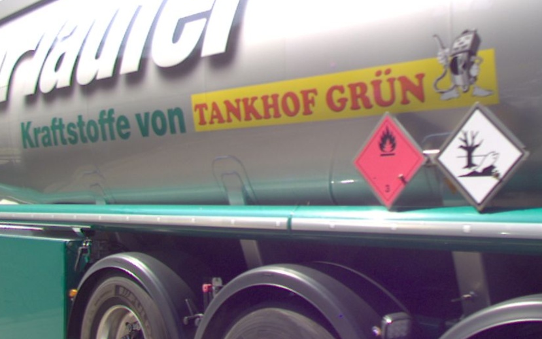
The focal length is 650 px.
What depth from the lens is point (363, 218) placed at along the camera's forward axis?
8.20 feet

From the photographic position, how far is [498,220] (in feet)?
6.68

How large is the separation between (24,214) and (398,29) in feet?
11.1

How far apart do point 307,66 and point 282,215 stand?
2.11ft

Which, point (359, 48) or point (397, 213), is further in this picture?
point (359, 48)

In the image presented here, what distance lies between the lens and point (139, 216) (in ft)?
11.8

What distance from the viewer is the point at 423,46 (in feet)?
7.83

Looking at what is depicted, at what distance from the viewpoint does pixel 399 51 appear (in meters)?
2.46

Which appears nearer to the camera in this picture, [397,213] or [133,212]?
[397,213]

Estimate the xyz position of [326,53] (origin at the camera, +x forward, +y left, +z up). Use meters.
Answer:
(2.74, -0.24, 0.47)

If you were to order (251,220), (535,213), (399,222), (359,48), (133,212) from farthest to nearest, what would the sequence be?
(133,212) > (251,220) > (359,48) > (399,222) > (535,213)

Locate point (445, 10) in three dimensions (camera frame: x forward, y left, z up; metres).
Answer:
(2.36, -0.64, 0.56)

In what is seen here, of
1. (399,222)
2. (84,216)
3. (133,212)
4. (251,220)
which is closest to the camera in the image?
(399,222)

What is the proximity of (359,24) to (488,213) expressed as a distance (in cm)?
96

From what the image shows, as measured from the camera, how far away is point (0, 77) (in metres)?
5.51

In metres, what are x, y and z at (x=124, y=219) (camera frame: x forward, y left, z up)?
(3.70, 0.80, -0.27)

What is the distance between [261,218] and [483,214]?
1.07 m

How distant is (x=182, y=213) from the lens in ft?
11.3

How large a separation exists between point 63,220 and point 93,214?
47 cm

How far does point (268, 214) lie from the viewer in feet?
9.34

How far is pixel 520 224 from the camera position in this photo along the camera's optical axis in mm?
1987

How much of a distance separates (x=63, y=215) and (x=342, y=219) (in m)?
2.50

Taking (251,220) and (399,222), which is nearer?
(399,222)
